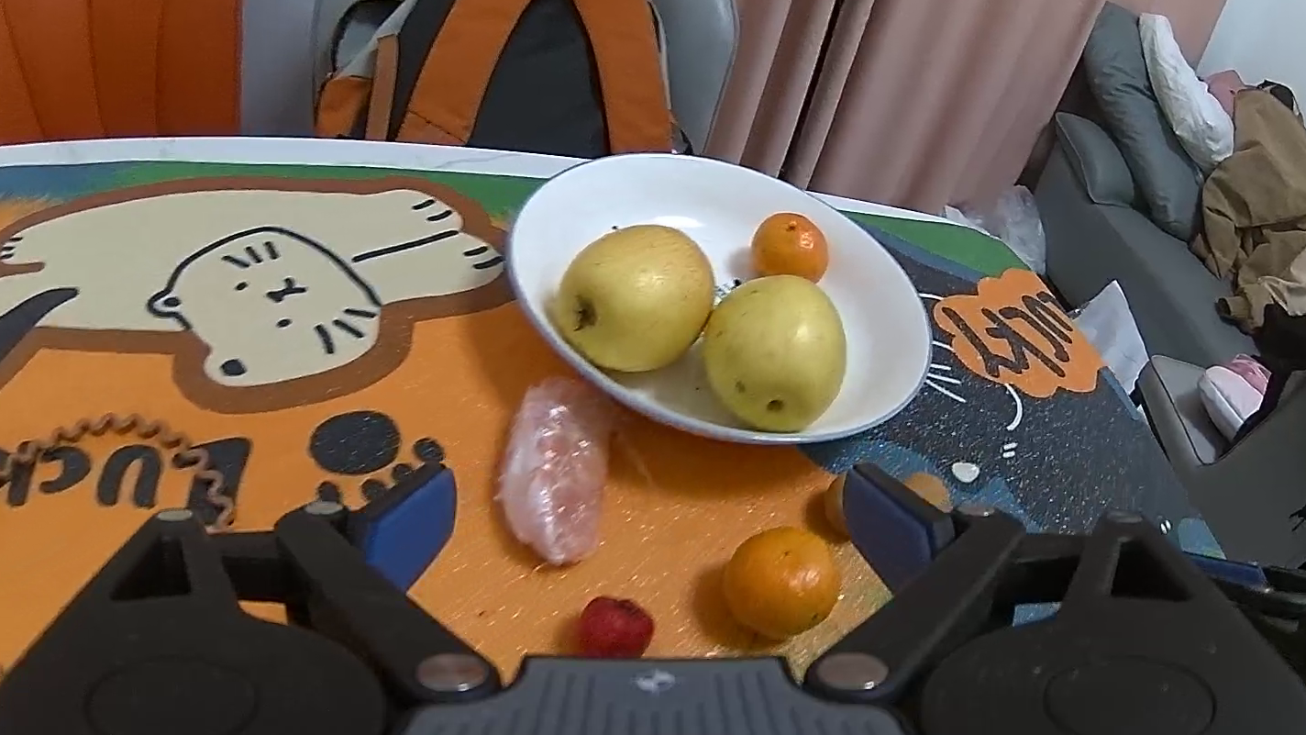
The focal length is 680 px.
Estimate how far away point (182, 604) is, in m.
0.061
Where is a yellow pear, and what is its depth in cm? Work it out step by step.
Pixel: (636, 296)
Edges: (585, 357), (688, 237)
Apparent size = √((688 − 585)² + (357 − 237)²) = 158 px
Actual size ≈ 6.5 cm
Depth = focal length × actual size / apparent size = 680 × 6.5 / 158 = 28.0 cm
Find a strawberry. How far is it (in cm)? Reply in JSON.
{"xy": [615, 628], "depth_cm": 19.7}
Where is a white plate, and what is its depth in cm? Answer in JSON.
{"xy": [713, 201], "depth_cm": 39.3}
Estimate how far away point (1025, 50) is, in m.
1.599
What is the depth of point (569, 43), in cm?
64.3
